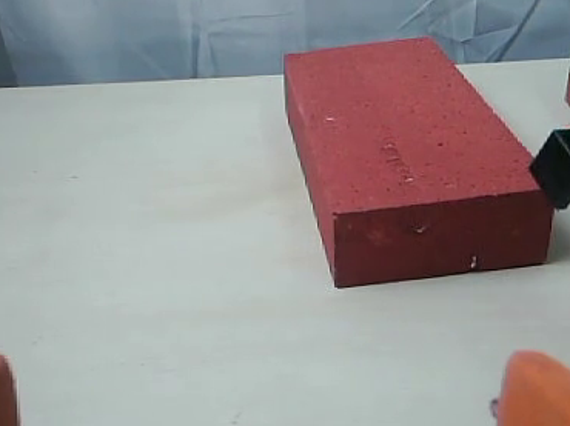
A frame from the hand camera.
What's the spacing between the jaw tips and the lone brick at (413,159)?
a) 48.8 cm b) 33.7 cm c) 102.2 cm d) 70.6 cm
b)
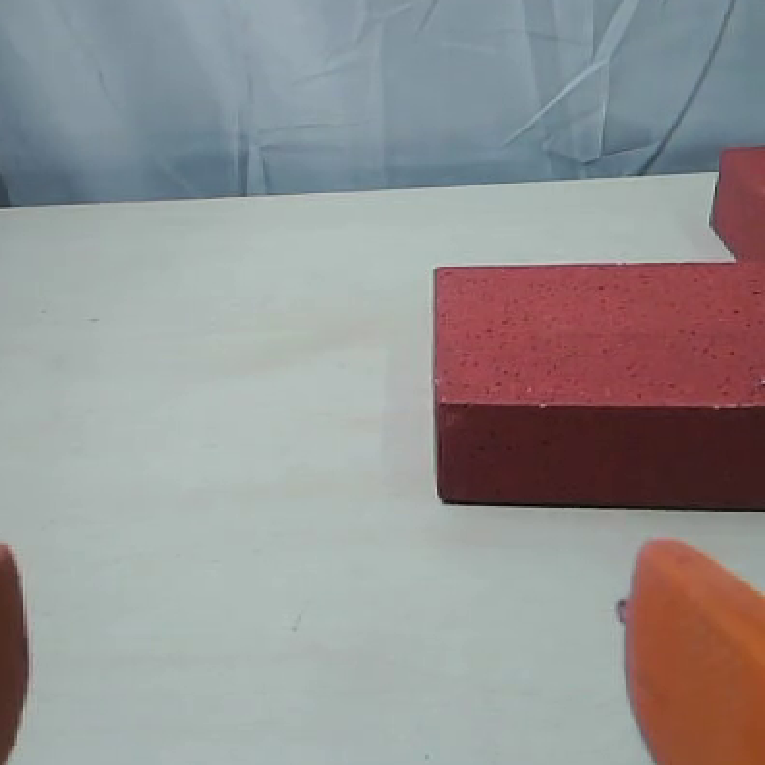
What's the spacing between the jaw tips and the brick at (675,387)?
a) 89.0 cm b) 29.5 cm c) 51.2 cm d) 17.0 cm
b)
